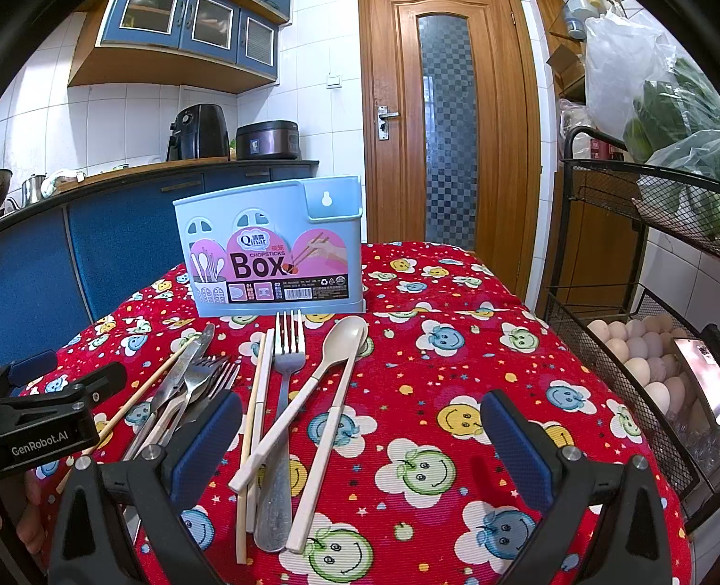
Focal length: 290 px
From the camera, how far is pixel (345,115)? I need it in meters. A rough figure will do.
Somewhere near 1.25 m.

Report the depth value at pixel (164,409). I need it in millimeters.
Pixel (164,409) sits about 152 mm away.

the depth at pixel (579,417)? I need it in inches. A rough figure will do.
The camera is 5 in from pixel (579,417).

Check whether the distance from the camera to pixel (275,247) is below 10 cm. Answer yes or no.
no

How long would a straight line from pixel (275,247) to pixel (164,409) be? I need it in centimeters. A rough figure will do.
Roughly 16 cm.

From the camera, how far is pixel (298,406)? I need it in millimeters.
Depth: 149 mm.

